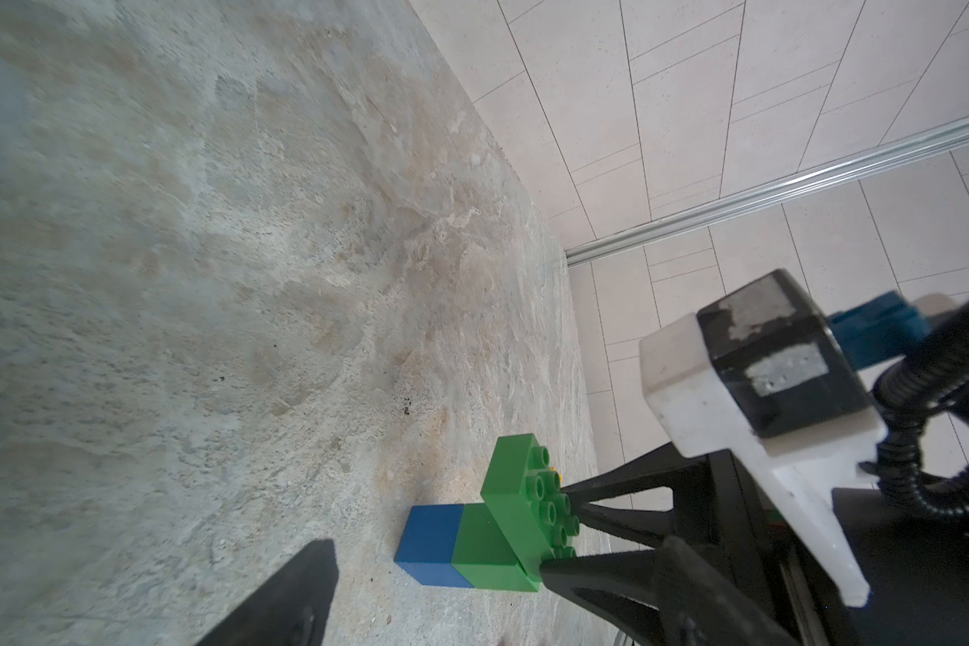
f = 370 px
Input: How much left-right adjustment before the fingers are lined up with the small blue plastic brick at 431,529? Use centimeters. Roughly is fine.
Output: left by 4
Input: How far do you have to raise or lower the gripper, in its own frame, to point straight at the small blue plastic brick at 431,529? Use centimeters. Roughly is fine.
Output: down by 9
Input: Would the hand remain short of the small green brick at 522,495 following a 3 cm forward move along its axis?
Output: yes
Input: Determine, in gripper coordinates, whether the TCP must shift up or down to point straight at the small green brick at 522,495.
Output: down
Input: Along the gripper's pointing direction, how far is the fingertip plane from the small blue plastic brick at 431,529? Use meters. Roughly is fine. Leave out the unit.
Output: 0.08
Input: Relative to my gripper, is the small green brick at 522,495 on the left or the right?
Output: right
